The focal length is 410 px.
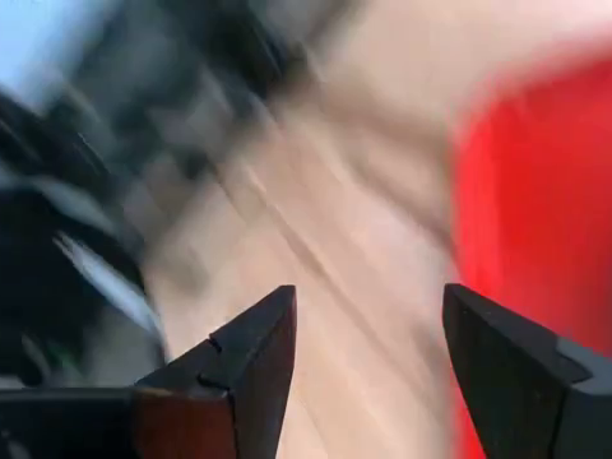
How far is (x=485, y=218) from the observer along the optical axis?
315 millimetres

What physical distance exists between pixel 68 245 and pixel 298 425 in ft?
1.429

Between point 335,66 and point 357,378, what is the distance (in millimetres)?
412

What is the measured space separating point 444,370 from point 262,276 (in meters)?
0.243

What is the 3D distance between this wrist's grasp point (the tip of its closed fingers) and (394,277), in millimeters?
256

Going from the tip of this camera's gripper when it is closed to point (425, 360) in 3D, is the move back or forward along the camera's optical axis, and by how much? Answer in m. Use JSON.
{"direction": "forward", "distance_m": 0.198}

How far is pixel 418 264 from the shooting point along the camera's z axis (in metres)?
0.345

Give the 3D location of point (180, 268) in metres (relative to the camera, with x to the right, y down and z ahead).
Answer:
(-0.180, 0.056, 0.611)

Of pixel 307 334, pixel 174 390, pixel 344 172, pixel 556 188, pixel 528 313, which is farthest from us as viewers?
pixel 344 172

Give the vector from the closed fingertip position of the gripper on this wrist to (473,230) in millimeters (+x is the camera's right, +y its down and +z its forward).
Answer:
(110, -18, 199)

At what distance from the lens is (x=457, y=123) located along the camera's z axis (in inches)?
14.98

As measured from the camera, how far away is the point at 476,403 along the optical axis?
8.5cm

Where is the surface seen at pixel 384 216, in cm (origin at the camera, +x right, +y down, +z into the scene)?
(7.6, -1.3, 39.4)

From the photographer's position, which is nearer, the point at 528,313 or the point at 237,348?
the point at 237,348

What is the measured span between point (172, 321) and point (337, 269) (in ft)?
0.907

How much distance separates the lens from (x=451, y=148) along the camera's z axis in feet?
1.223

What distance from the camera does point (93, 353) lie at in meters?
0.681

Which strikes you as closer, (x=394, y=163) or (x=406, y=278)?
(x=406, y=278)

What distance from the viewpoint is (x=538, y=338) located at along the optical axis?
7.1 centimetres

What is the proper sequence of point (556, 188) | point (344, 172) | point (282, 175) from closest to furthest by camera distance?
point (556, 188), point (344, 172), point (282, 175)

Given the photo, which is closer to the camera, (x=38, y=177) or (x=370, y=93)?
(x=370, y=93)

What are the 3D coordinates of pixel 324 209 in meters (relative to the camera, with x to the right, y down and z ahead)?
(0.021, -0.022, 0.455)

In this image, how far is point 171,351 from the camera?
0.538 m

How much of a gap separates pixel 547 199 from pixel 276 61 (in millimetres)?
455

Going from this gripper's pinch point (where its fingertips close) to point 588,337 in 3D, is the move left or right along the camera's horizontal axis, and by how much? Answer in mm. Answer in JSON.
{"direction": "right", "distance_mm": 152}

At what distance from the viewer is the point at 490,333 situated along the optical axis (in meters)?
0.078

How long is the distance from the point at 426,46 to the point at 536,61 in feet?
0.458
